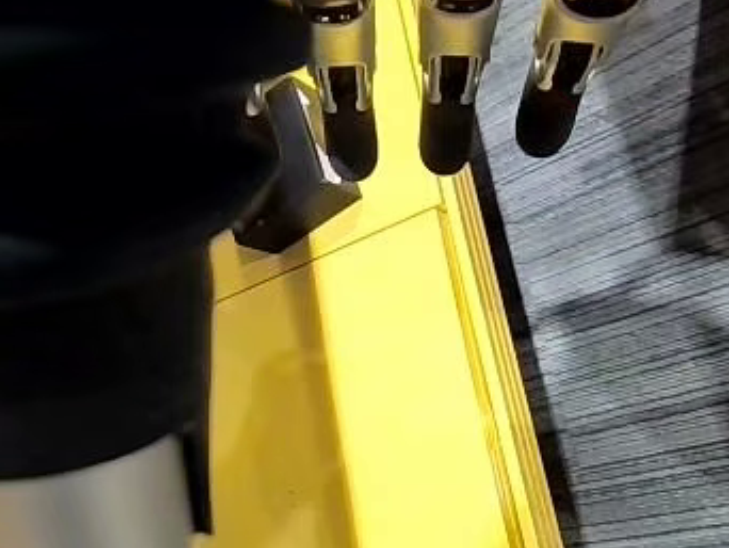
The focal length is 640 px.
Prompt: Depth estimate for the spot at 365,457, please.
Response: 470 mm

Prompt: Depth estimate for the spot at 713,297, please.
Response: 536 mm

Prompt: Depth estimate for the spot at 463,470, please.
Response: 439 mm

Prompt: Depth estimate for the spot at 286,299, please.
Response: 518 mm

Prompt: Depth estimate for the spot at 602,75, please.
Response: 609 mm

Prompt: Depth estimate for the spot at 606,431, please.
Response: 577 mm

